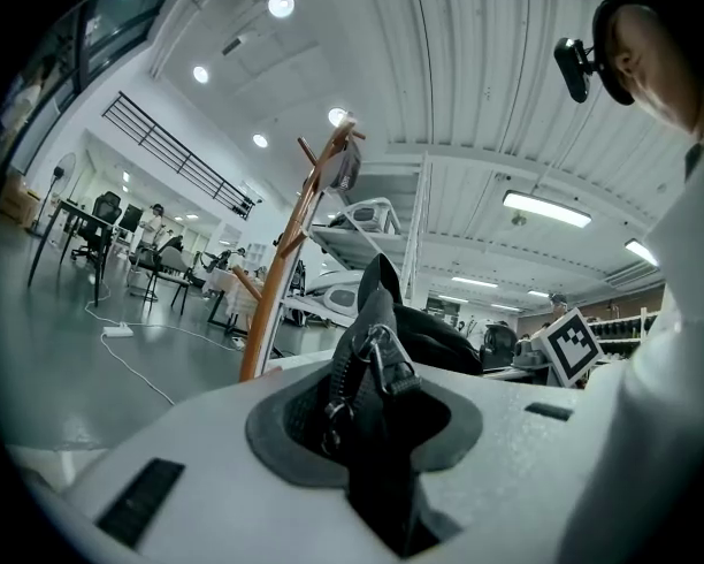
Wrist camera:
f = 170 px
Camera distance of the spot at column 379, row 207? 82 cm.
how far away is the spot at column 391, row 389 from the camera in this shot 7 cm.
Is distance camera to the spot at column 388, row 130 smaller than 84 cm? No.
Say the depth of the spot at column 465, row 170. 158 cm.
Now determine: the spot at column 397, row 143 or the spot at column 387, row 387, which is farther from the camera? The spot at column 397, row 143.
Camera distance of the spot at column 423, row 146? 144 cm.
Not the pixel distance, the real one: how far is the spot at column 397, row 143 from the spot at column 387, row 387? 221 cm.
